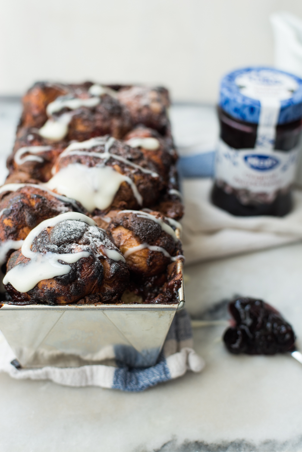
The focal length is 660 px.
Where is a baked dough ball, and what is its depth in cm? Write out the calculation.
Location: (80, 270)
Edges: (7, 269), (124, 261)
Apparent span = √((124 − 7)² + (269 − 261)²) = 117 px
True span ≈ 7.0 cm
Depth = focal length × true span ÷ apparent span = 660 × 7.0 ÷ 117 = 39.5 cm
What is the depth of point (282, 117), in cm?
50.5
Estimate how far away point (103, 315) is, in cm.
39.8
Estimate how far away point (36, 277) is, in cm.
38.8
